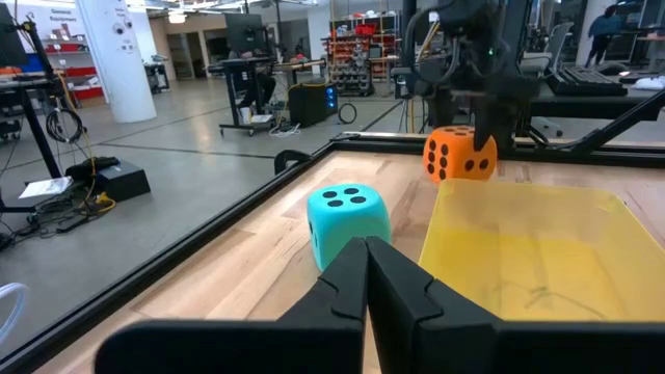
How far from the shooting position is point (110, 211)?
2761mm

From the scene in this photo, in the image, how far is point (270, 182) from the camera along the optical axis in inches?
24.29

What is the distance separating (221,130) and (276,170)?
459.0cm

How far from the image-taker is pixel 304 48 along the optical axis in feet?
17.961

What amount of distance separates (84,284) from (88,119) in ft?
15.099

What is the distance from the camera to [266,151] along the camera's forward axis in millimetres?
3990

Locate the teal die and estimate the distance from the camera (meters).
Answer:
(348, 224), 0.346 meters

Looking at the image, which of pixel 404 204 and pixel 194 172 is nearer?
pixel 404 204

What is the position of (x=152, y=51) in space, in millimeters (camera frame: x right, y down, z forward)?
(-3284, -2489, 5974)

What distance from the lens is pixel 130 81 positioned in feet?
15.467

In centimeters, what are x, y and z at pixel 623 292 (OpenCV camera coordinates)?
(27.2, 9.6, 31.4)

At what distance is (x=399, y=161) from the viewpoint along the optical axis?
2.356ft

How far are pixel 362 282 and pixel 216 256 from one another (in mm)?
396

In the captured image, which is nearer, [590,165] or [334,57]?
[590,165]

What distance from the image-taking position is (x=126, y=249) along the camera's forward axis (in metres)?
2.189

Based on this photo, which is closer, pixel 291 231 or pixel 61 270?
pixel 291 231

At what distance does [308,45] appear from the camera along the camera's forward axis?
214.66 inches

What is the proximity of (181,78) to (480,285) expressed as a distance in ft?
23.986
